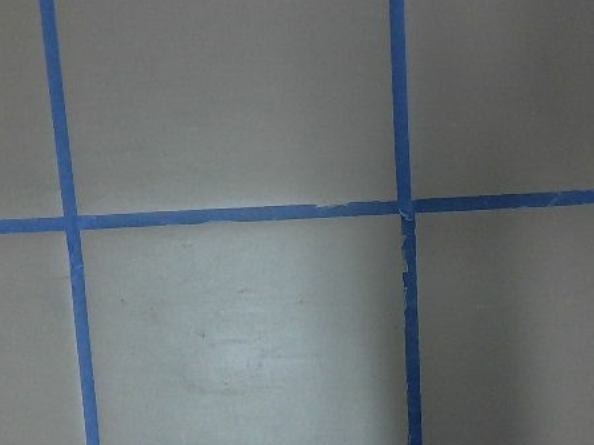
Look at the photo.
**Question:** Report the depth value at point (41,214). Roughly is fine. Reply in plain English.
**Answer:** Somewhere near 457 millimeters.

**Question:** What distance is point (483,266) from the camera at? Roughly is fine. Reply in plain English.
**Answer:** The depth is 433 millimeters.

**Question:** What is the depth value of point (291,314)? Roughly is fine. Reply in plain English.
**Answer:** The depth is 447 millimeters.

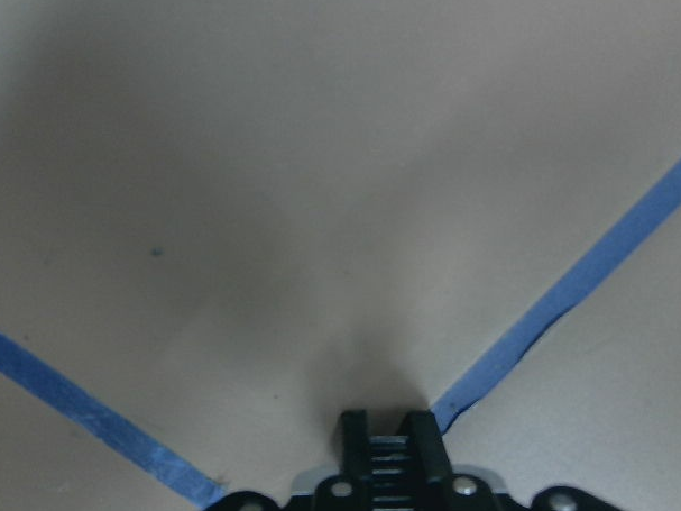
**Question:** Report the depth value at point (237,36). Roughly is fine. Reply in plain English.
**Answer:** Somewhere near 129 millimeters.

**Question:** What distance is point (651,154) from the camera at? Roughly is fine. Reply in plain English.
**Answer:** The depth is 142 millimeters.

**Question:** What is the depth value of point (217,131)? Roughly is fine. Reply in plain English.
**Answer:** The depth is 134 millimeters.

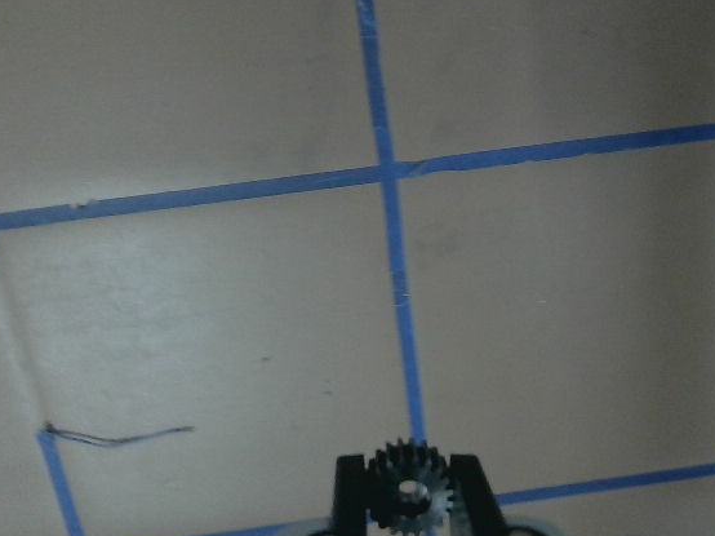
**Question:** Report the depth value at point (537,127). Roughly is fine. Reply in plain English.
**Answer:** Somewhere near 364 millimeters.

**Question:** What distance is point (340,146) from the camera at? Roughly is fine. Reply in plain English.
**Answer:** The depth is 362 millimeters.

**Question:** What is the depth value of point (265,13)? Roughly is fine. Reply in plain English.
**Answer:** The depth is 341 millimeters.

